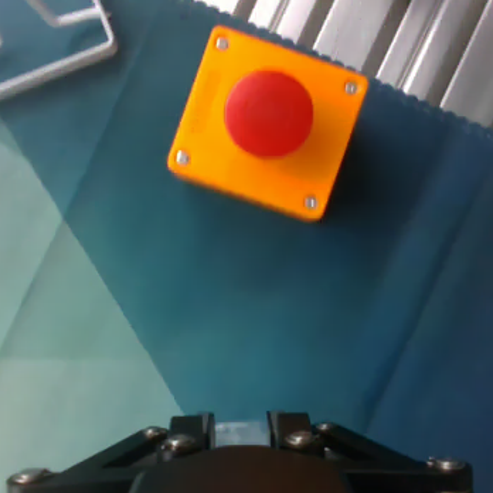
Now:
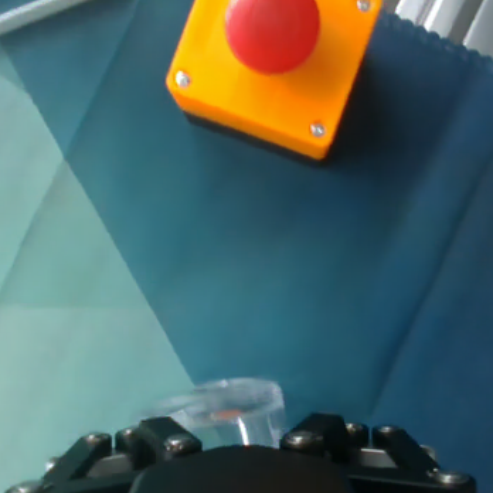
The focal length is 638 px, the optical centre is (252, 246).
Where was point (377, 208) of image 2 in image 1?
[363, 262]
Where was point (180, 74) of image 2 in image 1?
[180, 153]
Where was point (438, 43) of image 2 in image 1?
[417, 105]
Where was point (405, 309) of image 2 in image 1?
[391, 356]
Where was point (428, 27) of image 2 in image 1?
[407, 91]
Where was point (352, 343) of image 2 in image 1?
[341, 389]
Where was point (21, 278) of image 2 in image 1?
[24, 336]
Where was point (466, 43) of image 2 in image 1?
[443, 105]
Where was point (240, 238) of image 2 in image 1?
[234, 292]
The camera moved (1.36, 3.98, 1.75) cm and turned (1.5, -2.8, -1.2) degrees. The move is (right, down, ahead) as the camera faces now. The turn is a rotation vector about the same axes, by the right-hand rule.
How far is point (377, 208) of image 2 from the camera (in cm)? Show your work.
Match in image 1: (363, 262)
Lens distortion: small
With the camera's turn undone = (363, 262) rotated by (-1.5, 2.8, 1.2) degrees = (395, 282)
Shift in y = 282 - 208 = 74 px
Pixels from centre = 282 - 246 = 36 px
Depth = (focal length · move down - pixels from centre · move ahead) / shift = (638 · 3.98 - 36 · 1.75) / 74 = (2539.24 - 63) / 74 = 2476.24 / 74 = 33.5 cm
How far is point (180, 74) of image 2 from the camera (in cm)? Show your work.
Match in image 1: (180, 153)
Lens distortion: small
With the camera's turn undone = (180, 153) rotated by (-1.5, 2.8, 1.2) degrees = (213, 169)
Shift in y = 169 - 74 = 95 px
Pixels from centre = 169 - 246 = -77 px
Depth = (focal length · move down - pixels from centre · move ahead) / shift = (638 · 3.98 - (-77) · 1.75) / 95 = (2539.24 - (-134.75)) / 95 = 2673.99 / 95 = 28.1 cm
